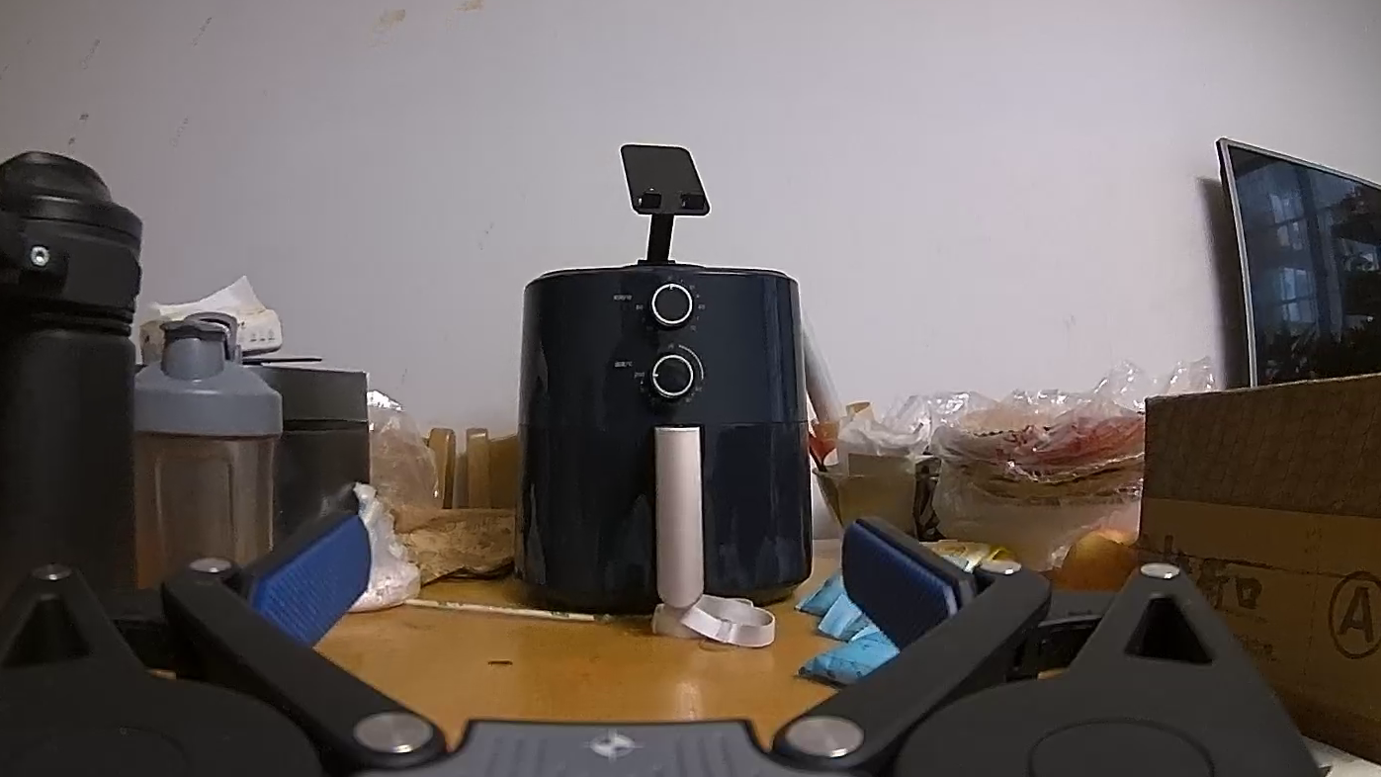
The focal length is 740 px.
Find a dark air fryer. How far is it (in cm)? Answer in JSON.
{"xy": [630, 352], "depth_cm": 57.9}
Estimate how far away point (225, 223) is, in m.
1.048
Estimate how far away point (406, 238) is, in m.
1.047
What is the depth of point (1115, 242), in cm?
105.5
